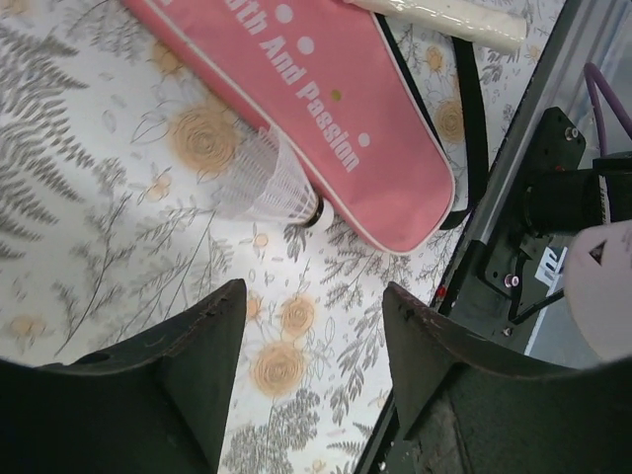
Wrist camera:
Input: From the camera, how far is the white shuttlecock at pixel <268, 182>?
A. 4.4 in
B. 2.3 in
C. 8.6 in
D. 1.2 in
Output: C
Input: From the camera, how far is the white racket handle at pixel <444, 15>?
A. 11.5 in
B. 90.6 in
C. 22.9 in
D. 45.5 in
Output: A
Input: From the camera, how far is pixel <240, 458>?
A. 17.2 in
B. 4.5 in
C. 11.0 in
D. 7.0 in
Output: C
